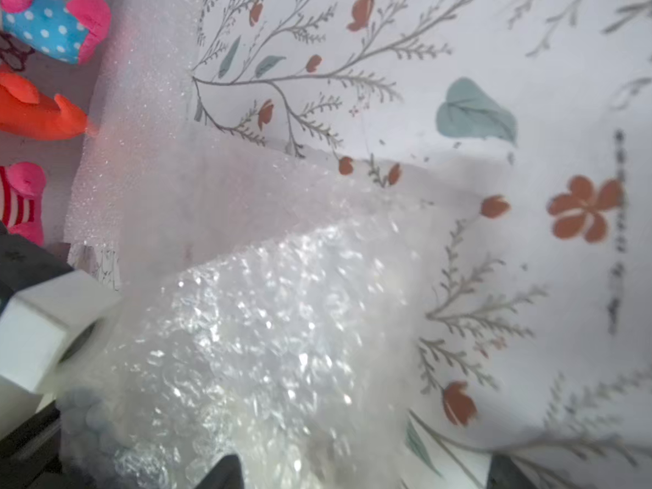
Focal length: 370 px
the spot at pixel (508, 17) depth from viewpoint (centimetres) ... 11.4
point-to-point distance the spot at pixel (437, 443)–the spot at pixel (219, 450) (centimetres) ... 8.5
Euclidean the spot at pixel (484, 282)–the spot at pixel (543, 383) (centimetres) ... 3.0
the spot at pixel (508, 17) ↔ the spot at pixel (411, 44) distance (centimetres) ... 3.8
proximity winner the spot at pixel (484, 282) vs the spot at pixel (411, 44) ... spot at pixel (484, 282)
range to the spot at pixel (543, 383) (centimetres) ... 8.8
